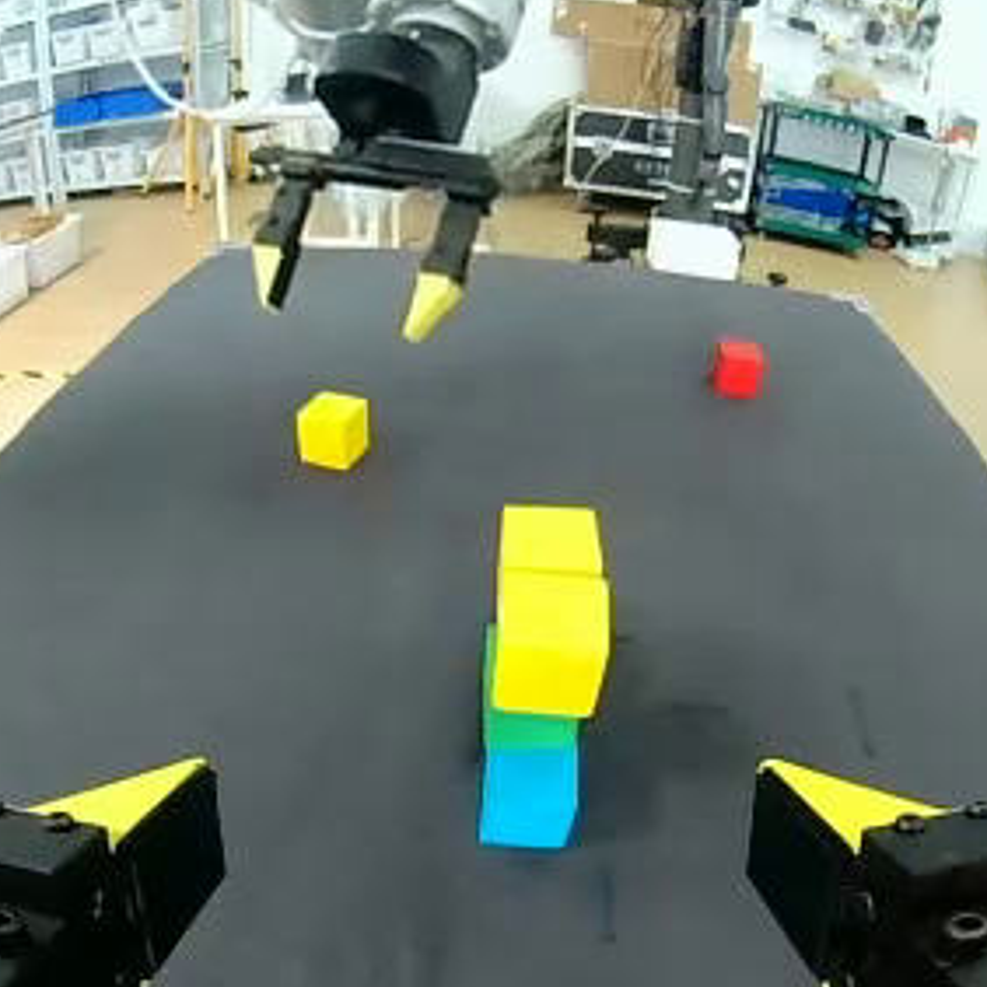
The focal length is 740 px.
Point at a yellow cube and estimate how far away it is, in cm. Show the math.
Location: (547, 670)
Opposite edges: (545, 712), (557, 576)
Span in the image = sqrt((557 - 545)^2 + (712 - 576)^2) = 137 px
True span: about 4.0 cm
Depth = focal length * true span / span in the image = 740 * 4.0 / 137 = 21.6 cm
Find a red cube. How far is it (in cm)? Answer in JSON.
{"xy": [743, 362], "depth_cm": 49.3}
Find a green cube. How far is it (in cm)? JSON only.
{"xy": [509, 729], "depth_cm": 23.4}
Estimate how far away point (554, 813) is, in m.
0.226
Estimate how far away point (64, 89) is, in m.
3.455
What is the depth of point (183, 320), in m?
0.563
